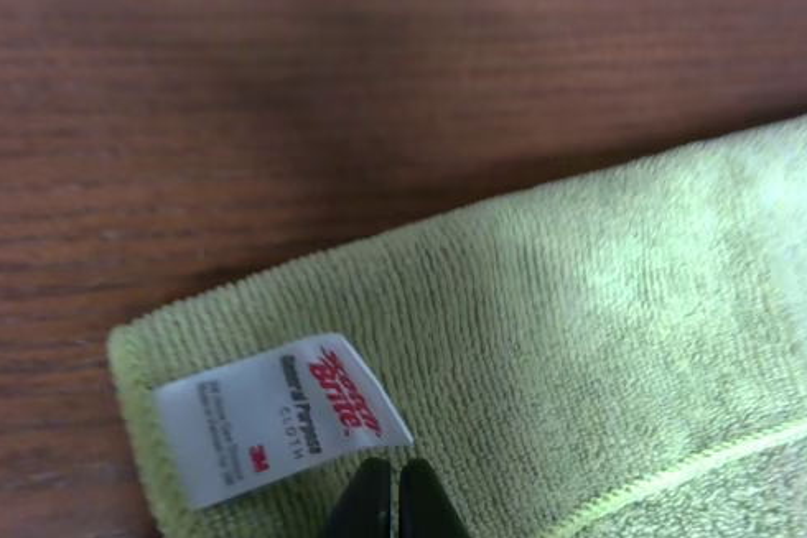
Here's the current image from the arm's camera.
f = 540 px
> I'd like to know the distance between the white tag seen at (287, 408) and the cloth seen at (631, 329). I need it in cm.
8.3 cm
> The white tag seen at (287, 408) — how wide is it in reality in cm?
2.4 cm
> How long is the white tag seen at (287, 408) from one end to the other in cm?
4.2 cm
